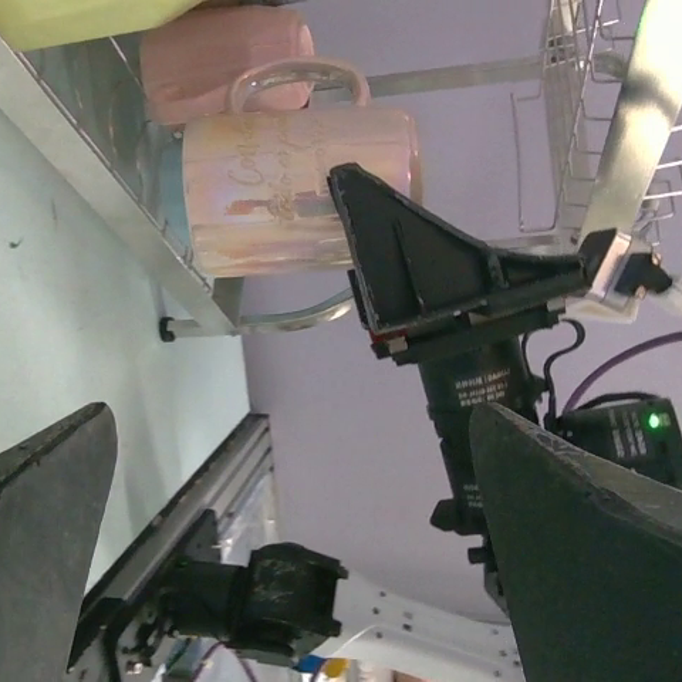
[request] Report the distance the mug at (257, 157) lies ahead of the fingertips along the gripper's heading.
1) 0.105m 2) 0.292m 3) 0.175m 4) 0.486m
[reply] 3
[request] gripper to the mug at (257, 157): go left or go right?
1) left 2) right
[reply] 1
